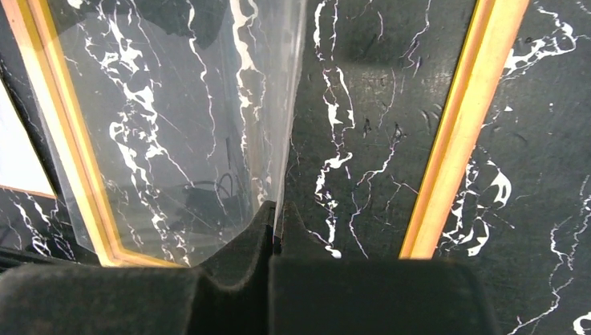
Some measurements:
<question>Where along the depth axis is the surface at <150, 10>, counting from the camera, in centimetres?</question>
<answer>approx. 24.0 cm</answer>
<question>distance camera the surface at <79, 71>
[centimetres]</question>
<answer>approx. 28.5 cm</answer>
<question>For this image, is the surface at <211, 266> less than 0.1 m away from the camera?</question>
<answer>yep</answer>
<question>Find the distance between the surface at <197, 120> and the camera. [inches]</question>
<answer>approx. 11.0 in</answer>
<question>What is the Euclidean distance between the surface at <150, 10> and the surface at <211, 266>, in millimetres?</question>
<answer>approx. 224 mm</answer>
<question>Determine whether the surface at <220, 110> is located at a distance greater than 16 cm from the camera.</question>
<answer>yep</answer>
